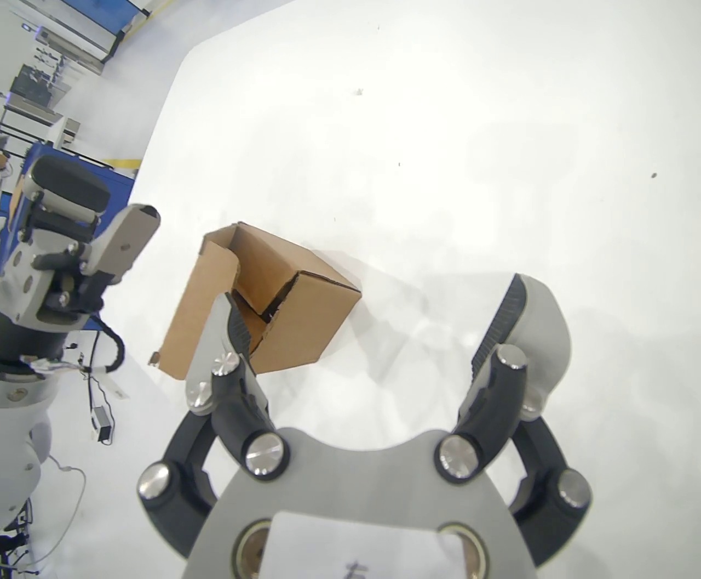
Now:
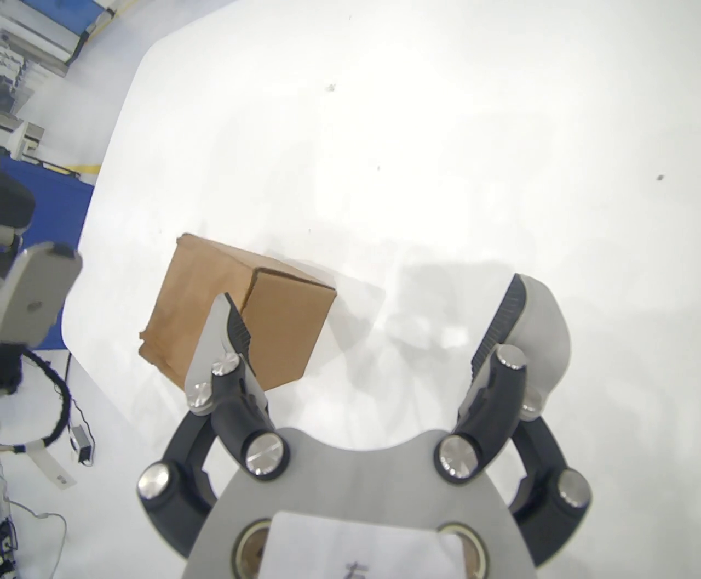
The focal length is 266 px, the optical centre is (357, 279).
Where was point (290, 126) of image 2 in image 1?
[323, 127]
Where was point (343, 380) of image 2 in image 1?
[364, 369]
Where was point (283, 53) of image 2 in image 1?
[318, 57]
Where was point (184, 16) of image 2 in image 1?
[218, 18]
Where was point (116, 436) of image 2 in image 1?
[136, 418]
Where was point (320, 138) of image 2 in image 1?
[351, 138]
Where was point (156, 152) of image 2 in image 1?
[193, 148]
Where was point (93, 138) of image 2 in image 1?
[128, 134]
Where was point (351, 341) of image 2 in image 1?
[373, 332]
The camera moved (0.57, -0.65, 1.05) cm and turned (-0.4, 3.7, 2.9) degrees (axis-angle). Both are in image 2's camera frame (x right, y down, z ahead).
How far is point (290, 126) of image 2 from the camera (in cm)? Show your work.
In image 1: (323, 127)
Lens distortion: small
Without the rotation = (323, 127) rotated by (0.4, -3.7, -2.9) degrees = (297, 125)
Parallax in x = 297 − 290 = 7 px, too small to triangulate
Depth by eye ≈ 26.1 cm
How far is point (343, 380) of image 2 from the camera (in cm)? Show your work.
In image 1: (364, 369)
Lens distortion: small
Without the rotation = (364, 369) rotated by (0.4, -3.7, -2.9) degrees = (351, 367)
Parallax in y = 367 − 380 = -13 px
Pixels from centre = 367 − 279 = 88 px
Depth = (focal length × move down − pixels from centre × move ahead) / parallax = (266 × (-0.65) − 88 × 1.05) / (-13) = (-172.9 − 92.4) / (-13) = -265.3 / (-13) = 20.4 cm
